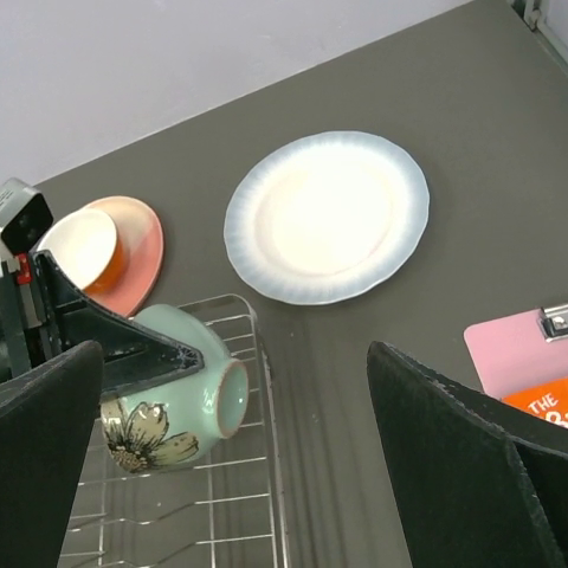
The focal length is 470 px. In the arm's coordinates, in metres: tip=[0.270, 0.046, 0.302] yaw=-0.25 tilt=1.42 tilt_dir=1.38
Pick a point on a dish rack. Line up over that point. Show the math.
Dish rack: pixel (213, 514)
Spot straight below the gripper: (366, 480)
Offset right in the image: about -0.137 m
Offset up in the image: about -0.021 m
Image right, in the arm's axes = (cos(yaw), sin(yaw)) = (cos(-0.25), sin(-0.25)) = (0.969, -0.247)
Image up, in the arm's axes = (-sin(yaw), cos(yaw)) = (0.247, 0.969)
Move = offset right * image right + offset up * image up = -0.137 * (0.969, -0.247) + (-0.021) * (0.247, 0.969) = (-0.138, 0.013) m
Target = tip + move = (0.270, 0.046) + (-0.138, 0.013) = (0.132, 0.059) m
Length of the move = sqrt((-0.138)^2 + 0.013^2) = 0.139 m
Lined up before the move (within 0.02 m)? 0.139 >= 0.02, so no
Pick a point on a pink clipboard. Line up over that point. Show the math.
Pink clipboard: pixel (515, 360)
Spot straight below the gripper: (366, 480)
Offset right in the image: about 0.133 m
Offset up in the image: about 0.086 m
Image right, in the arm's axes = (cos(yaw), sin(yaw)) = (cos(-0.25), sin(-0.25)) = (0.969, -0.247)
Image up, in the arm's axes = (-sin(yaw), cos(yaw)) = (0.247, 0.969)
Move = offset right * image right + offset up * image up = 0.133 * (0.969, -0.247) + 0.086 * (0.247, 0.969) = (0.150, 0.050) m
Target = tip + move = (0.270, 0.046) + (0.150, 0.050) = (0.420, 0.096) m
Length of the move = sqrt(0.150^2 + 0.050^2) = 0.158 m
Lined up before the move (within 0.02 m)? 0.158 >= 0.02, so no
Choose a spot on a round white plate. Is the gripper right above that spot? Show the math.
Round white plate: pixel (326, 218)
Spot straight below the gripper: (366, 480)
Offset right in the image: about -0.005 m
Offset up in the image: about 0.256 m
Image right, in the arm's axes = (cos(yaw), sin(yaw)) = (cos(-0.25), sin(-0.25)) = (0.969, -0.247)
Image up, in the arm's axes = (-sin(yaw), cos(yaw)) = (0.247, 0.969)
Move = offset right * image right + offset up * image up = -0.005 * (0.969, -0.247) + 0.256 * (0.247, 0.969) = (0.058, 0.249) m
Target = tip + move = (0.270, 0.046) + (0.058, 0.249) = (0.328, 0.295) m
Length of the move = sqrt(0.058^2 + 0.249^2) = 0.256 m
Lined up (within 0.02 m)? 0.256 >= 0.02, so no
